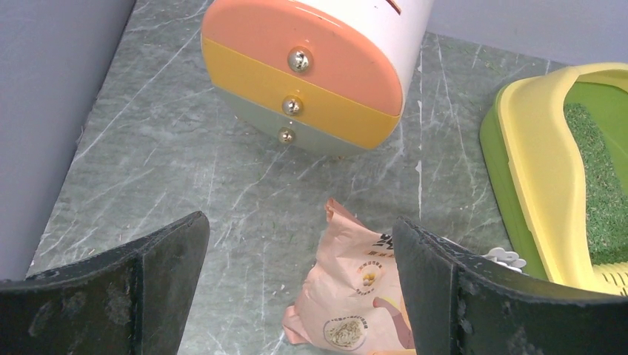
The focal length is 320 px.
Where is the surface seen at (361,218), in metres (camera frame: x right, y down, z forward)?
(0.071, 0.058, 0.473)

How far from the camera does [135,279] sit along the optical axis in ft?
0.287

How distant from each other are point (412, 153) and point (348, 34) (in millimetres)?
302

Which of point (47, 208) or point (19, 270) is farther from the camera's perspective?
point (47, 208)

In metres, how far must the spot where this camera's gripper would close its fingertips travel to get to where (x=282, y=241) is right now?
0.306

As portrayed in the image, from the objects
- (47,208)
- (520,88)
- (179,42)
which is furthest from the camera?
(179,42)

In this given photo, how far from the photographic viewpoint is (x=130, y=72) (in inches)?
19.35

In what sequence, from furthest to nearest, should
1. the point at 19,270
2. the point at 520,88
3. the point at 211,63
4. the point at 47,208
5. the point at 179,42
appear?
the point at 179,42 → the point at 520,88 → the point at 47,208 → the point at 19,270 → the point at 211,63

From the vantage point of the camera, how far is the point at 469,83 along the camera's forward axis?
1.928 feet

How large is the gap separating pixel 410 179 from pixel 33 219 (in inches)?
20.56

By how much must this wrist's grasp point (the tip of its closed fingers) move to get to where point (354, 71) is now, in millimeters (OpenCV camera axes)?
(44, -116, 142)

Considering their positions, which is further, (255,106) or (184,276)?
(255,106)

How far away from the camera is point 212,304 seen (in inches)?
16.02

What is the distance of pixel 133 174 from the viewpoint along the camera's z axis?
443 mm

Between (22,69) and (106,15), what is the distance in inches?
7.12

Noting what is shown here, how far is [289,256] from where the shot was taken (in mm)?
440

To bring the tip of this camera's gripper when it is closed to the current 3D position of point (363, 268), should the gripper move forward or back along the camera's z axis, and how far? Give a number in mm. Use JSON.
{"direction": "forward", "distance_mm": 173}

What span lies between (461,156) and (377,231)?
0.662 ft

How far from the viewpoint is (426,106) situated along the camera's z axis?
1.823ft

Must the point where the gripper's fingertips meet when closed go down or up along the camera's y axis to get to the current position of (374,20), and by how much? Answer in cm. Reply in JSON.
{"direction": "up", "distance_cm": 15.4}

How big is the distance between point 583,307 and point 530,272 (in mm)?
504

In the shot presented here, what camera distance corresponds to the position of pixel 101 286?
0.074 meters

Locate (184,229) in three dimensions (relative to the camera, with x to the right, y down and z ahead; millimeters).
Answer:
(-49, 19, 121)

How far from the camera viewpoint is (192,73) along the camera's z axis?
507 mm

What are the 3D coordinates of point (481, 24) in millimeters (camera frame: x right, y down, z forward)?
(313, -287, 587)

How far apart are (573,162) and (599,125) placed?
0.926ft
